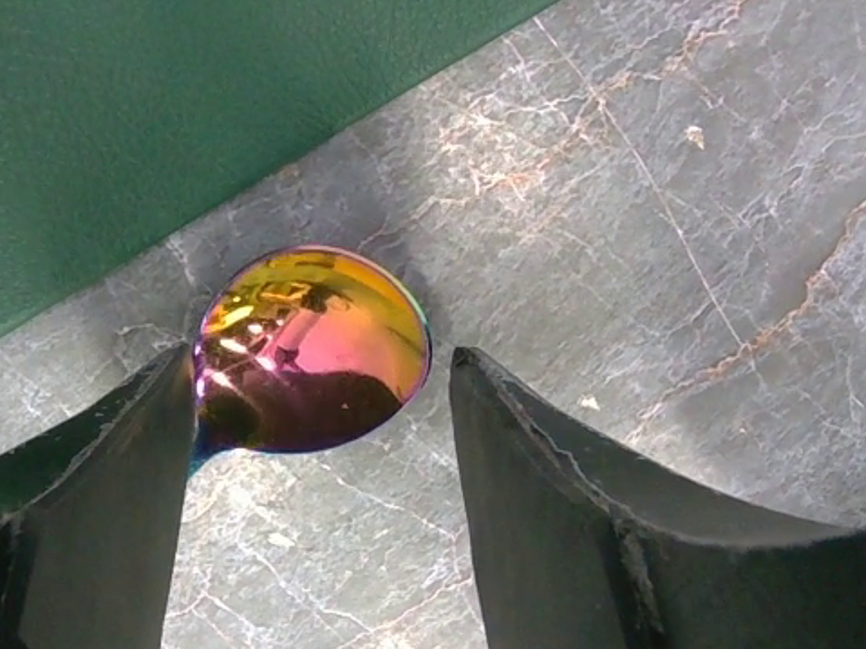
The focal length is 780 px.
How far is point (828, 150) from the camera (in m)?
0.153
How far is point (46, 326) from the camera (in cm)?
15.4
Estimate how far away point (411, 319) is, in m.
0.143
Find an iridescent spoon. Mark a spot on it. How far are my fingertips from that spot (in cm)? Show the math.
Where the fingertips would meet: at (322, 366), depth ≈ 15.0 cm
Iridescent spoon: at (310, 355), depth ≈ 14.0 cm
Ahead = object depth - fingertip depth = 14.0 - 15.0 = -1.0 cm
Right of the fingertips ≈ -0.2 cm
Down from the fingertips ≈ -0.3 cm
Straight-line distance = sqrt(ahead^2 + right^2 + down^2) = sqrt((-1.0)^2 + (-0.2)^2 + (-0.3)^2) = 1.1 cm
